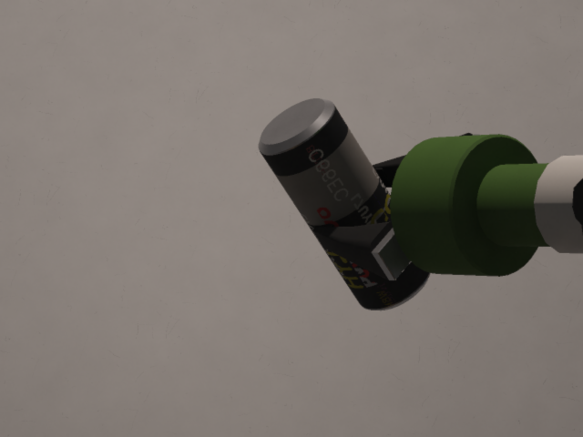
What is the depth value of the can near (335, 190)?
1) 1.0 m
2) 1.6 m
1)
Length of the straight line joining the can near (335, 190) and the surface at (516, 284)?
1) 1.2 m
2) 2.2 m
1)
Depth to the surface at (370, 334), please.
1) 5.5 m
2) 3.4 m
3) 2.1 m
3)
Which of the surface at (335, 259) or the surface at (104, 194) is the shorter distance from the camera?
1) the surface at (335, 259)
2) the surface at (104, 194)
1)
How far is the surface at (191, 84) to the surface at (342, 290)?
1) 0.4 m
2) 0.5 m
1)
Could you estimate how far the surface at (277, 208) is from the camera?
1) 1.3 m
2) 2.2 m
2)
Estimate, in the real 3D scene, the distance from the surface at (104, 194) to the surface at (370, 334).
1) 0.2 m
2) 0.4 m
2)
